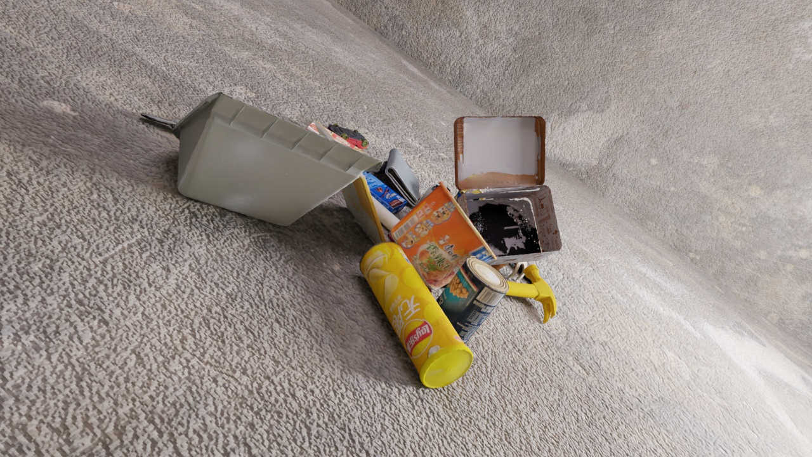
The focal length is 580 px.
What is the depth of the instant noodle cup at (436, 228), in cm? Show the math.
Edge pixels: (438, 183), (493, 261)
Actual size parallel to the image plane: about 14.9 cm
Size in the image = sqrt((493 - 438)^2 + (261 - 183)^2) = 95 px
Distance = focal length * actual size / size in the image = 580 * 14.9 / 95 = 91.0 cm
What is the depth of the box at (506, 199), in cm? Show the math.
Edge pixels: (494, 117), (515, 263)
Actual size parallel to the image plane: about 26.8 cm
Size in the image = sqrt((515 - 494)^2 + (263 - 117)^2) = 148 px
Distance = focal length * actual size / size in the image = 580 * 26.8 / 148 = 105.0 cm
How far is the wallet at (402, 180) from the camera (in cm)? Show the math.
Edge pixels: (388, 156), (418, 202)
Actual size parallel to the image plane: about 11.7 cm
Size in the image = sqrt((418 - 388)^2 + (202 - 156)^2) = 55 px
Distance = focal length * actual size / size in the image = 580 * 11.7 / 55 = 123.4 cm
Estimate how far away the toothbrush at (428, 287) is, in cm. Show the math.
Edge pixels: (387, 233), (432, 292)
Actual size parallel to the image plane: about 12.3 cm
Size in the image = sqrt((432 - 387)^2 + (292 - 233)^2) = 74 px
Distance = focal length * actual size / size in the image = 580 * 12.3 / 74 = 96.4 cm
